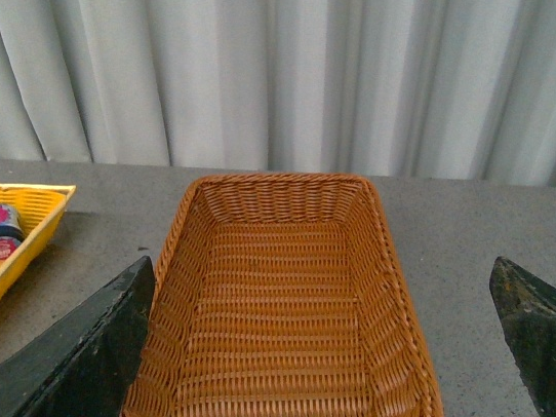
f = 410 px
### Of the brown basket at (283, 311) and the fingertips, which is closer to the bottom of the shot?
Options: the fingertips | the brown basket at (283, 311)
the brown basket at (283, 311)

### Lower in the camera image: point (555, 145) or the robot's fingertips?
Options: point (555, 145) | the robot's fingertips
the robot's fingertips

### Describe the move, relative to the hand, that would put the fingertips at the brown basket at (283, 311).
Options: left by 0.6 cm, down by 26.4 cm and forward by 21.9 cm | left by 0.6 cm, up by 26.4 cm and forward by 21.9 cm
left by 0.6 cm, down by 26.4 cm and forward by 21.9 cm

